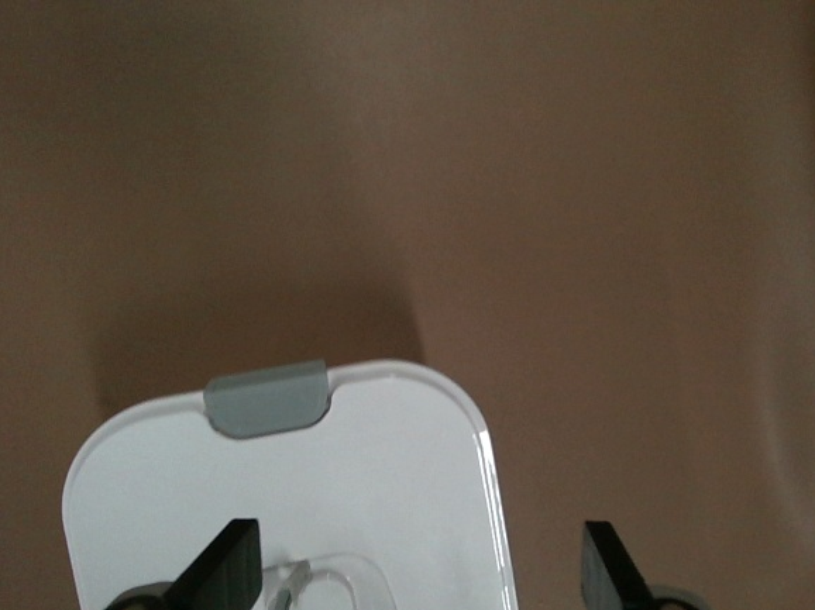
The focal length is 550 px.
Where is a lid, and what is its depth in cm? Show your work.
Pixel: (374, 500)
Endpoints: (73, 571), (500, 510)
Size in pixels = √((500 − 73)² + (571 − 510)²) = 431 px
Actual size ≈ 23.5 cm
Depth = focal length × actual size ÷ size in pixels = 550 × 23.5 ÷ 431 = 30.0 cm
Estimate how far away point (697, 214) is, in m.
0.492
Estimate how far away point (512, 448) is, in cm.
47.7
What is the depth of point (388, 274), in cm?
45.1
